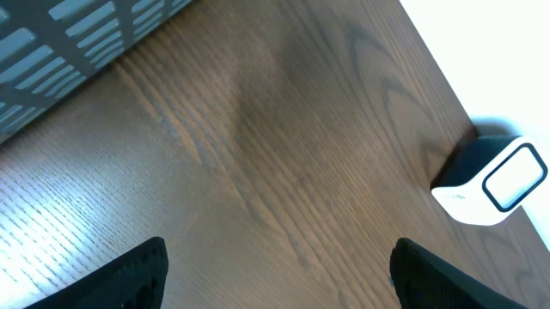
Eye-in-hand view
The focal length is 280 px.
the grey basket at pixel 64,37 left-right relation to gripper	Left
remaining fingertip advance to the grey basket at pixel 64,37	2.7 in
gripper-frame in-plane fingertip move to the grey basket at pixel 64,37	3.9 in to the left, 2.5 in up
